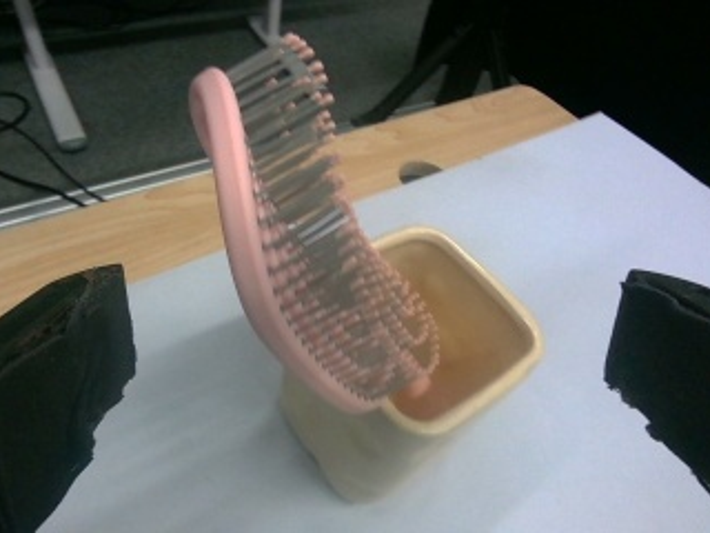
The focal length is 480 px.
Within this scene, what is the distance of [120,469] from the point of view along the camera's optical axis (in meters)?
0.233

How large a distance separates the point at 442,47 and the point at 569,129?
39.96 inches

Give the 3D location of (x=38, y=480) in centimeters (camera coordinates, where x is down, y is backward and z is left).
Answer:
(2.8, -6.0, 4.1)

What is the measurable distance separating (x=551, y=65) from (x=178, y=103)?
1043mm

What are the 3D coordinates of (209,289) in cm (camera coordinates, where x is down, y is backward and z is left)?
(1.5, -30.9, 9.5)

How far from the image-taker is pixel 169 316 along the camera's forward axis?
0.291 m

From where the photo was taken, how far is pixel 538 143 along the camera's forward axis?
492 millimetres

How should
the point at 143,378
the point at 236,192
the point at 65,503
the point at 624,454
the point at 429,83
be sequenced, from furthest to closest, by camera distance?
1. the point at 429,83
2. the point at 624,454
3. the point at 143,378
4. the point at 65,503
5. the point at 236,192

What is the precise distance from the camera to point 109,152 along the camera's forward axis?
48.36 inches

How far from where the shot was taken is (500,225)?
40.5 cm

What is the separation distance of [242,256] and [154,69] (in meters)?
1.641

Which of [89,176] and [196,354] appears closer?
[196,354]

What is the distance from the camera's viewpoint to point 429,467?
268 mm

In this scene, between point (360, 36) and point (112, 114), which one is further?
point (360, 36)

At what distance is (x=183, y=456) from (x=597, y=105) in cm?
124.7

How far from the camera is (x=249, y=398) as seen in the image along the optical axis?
271 millimetres

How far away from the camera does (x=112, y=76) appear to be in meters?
1.420
